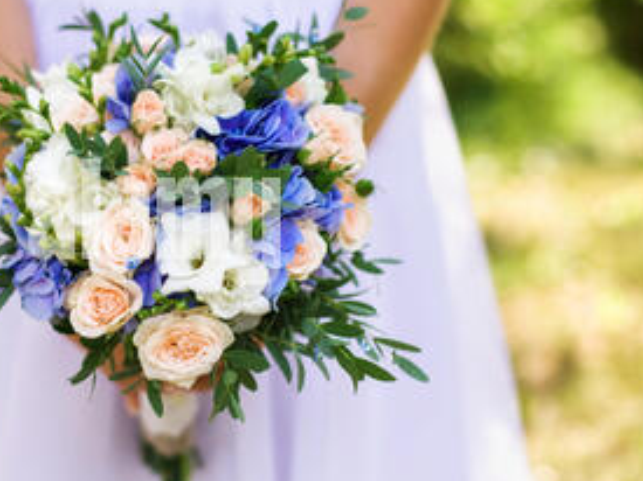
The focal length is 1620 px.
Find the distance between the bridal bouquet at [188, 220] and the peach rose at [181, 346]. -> Estimated: 8.2 cm.
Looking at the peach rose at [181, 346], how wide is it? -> I'd estimate 6.0 cm.
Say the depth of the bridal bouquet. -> I'd say 103.3 cm.
